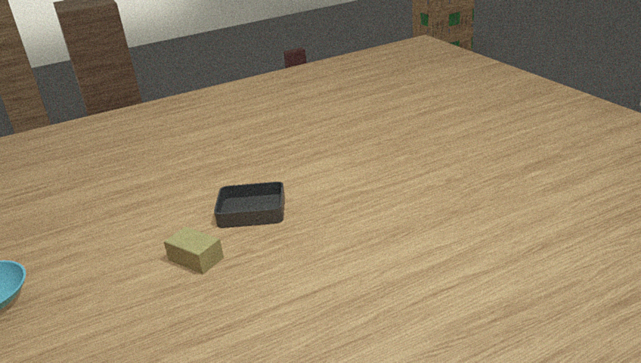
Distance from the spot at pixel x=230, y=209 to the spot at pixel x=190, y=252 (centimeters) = 15.1
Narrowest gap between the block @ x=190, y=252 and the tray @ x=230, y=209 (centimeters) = 5.2
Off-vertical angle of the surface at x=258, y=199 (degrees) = 88
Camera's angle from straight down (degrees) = 61
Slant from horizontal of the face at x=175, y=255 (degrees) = 90
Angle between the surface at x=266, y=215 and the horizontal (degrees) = 90
